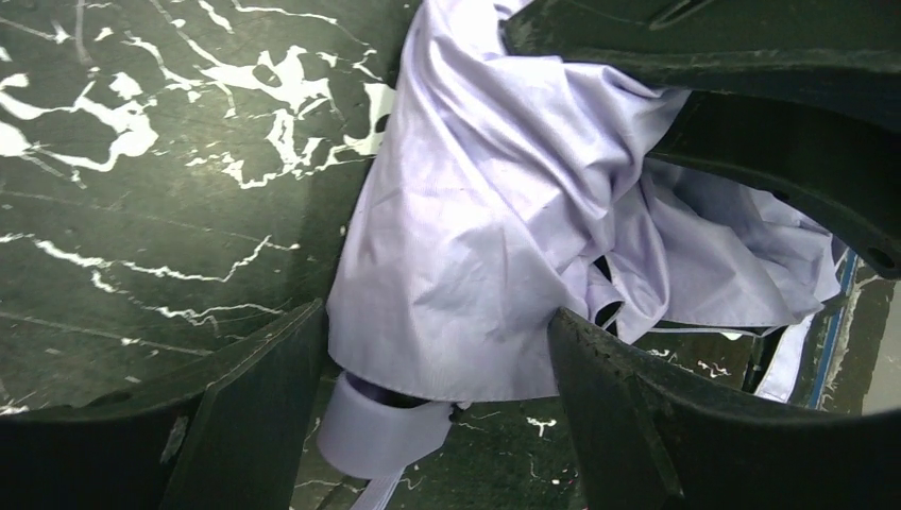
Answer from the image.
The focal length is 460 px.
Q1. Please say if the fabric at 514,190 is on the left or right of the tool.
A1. right

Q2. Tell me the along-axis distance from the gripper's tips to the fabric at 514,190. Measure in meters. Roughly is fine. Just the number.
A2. 0.01

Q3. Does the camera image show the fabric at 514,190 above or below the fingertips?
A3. above

